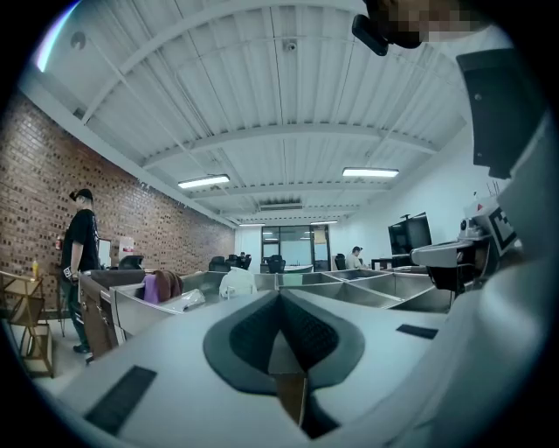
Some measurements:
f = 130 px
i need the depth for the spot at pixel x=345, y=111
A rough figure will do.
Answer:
1.6 m from the camera.
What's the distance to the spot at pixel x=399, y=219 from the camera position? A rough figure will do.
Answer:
Depth: 3.2 m.
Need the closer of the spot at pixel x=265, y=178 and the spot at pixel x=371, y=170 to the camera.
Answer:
The spot at pixel x=371, y=170 is the nearer one.
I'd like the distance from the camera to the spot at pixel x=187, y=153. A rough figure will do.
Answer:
I'd estimate 2.1 m.
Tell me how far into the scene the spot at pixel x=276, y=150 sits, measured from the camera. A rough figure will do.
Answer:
Somewhere near 2.5 m.
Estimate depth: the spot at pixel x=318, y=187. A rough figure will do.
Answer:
3.8 m or so.
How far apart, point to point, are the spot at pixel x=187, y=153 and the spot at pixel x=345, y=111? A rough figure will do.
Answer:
Looks like 2.9 m.
